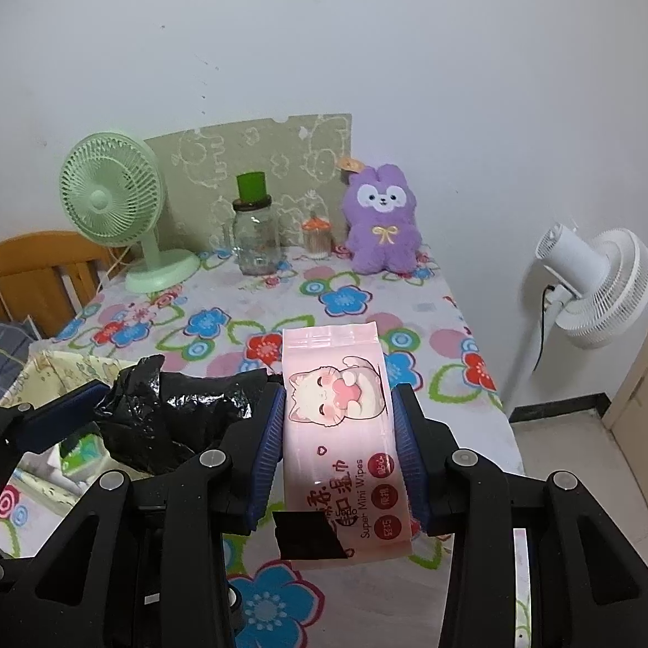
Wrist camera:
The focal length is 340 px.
To sit in the horizontal centre of the image, should the green desk fan seen at (111, 181) move right or left?

right

In this gripper camera view, is the purple plush rabbit too wide to fit between fingers that open to 6 cm? Write 1 for yes and 0 for no.

1

Keeping the green desk fan seen at (111, 181) where it is, which way must the white floor fan seen at (606, 274) be moved to reach it, right or left?

left

which way does the small jar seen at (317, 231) need to move to get to the white floor fan seen at (606, 274)? left or right?

right

Which way along the image's horizontal axis does the purple plush rabbit need to go to meet the white floor fan seen at (606, 274)? Reply with left or right.

right

Pretend the robot grabs the white floor fan seen at (606, 274) and brings it to the green lid. Does the gripper carry it left or right in the frame?

left

